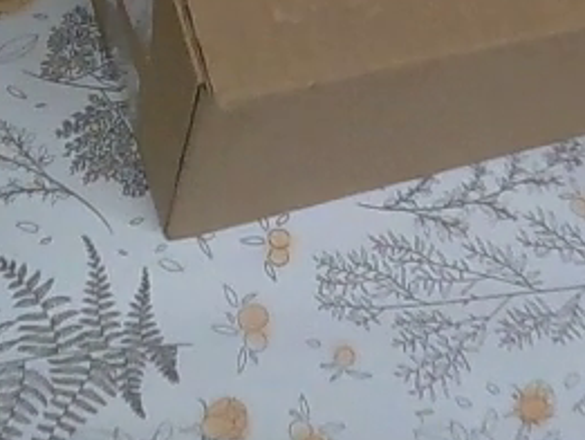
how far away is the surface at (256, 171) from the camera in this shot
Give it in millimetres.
300 mm or so.
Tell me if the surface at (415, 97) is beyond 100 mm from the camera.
yep
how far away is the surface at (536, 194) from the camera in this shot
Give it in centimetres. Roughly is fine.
That's 42 cm.
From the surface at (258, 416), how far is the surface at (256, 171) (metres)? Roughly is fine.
Around 0.12 m.
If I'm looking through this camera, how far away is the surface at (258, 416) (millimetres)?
It's about 363 mm away.
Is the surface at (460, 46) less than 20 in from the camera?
yep
